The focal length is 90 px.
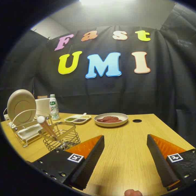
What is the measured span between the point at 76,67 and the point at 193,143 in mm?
1409

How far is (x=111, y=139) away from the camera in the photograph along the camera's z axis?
0.295 metres

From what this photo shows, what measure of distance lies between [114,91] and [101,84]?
0.148 meters

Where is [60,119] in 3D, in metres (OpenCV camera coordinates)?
(-0.286, 0.168, 0.605)

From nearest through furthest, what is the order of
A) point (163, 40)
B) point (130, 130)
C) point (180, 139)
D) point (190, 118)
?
point (180, 139), point (130, 130), point (190, 118), point (163, 40)

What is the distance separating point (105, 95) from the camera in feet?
2.711

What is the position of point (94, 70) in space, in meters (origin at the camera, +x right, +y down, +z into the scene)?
(-0.048, -0.307, 0.854)

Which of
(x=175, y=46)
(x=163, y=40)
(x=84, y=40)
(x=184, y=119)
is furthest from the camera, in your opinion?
(x=84, y=40)

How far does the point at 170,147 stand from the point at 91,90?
2.681 feet

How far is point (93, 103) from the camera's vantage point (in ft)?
2.794

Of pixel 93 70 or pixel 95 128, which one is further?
pixel 93 70

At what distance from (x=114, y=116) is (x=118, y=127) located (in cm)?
16.7

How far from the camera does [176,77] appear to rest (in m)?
0.564

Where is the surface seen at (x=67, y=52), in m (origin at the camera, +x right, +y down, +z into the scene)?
(-0.433, -0.620, 0.935)

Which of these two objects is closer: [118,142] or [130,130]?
[118,142]

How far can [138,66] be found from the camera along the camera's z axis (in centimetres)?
74.2

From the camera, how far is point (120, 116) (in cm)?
53.1

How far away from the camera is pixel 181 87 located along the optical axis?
20.30 inches

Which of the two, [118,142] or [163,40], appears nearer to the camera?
[118,142]

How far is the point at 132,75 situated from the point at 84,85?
470 millimetres

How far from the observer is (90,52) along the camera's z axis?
87.2 cm

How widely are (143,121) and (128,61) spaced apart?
2.184ft

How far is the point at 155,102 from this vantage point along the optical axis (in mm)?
686
